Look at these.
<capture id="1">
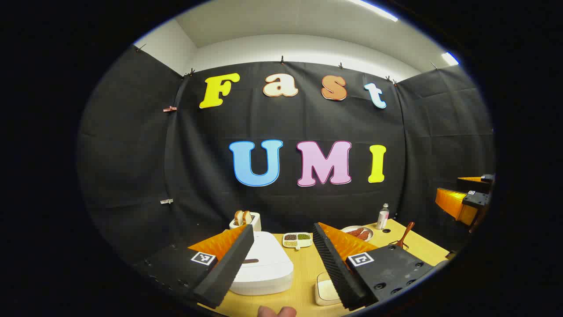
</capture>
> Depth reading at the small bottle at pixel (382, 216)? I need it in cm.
60cm
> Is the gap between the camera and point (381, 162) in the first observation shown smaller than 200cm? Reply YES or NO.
YES
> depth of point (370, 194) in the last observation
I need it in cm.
78cm
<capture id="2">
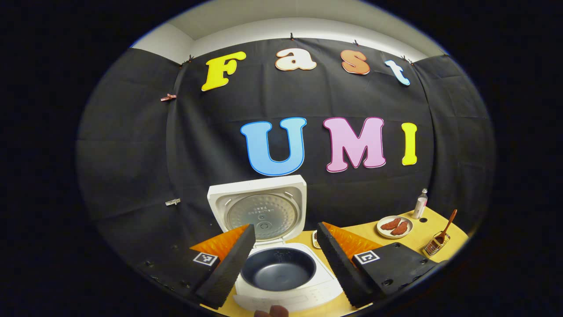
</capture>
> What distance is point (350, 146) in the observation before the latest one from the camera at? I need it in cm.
80cm
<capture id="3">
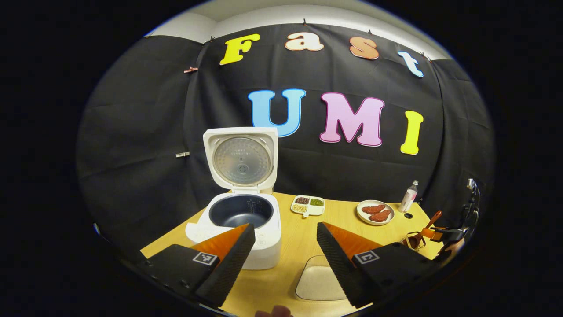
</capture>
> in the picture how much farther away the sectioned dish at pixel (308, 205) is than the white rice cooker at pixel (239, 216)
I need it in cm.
17cm
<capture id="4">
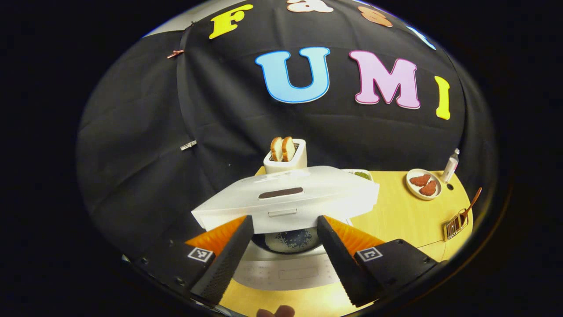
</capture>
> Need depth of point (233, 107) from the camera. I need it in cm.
62cm
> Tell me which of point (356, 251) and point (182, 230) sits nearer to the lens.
Point (356, 251)
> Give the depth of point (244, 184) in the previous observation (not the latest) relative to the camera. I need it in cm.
49cm
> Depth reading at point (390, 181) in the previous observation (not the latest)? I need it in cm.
63cm
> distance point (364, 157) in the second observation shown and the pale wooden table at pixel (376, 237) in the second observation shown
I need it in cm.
46cm
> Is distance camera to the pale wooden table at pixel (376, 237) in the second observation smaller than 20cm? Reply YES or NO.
NO
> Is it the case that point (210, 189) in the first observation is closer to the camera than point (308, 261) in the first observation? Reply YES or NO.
NO
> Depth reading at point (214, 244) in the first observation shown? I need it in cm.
8cm
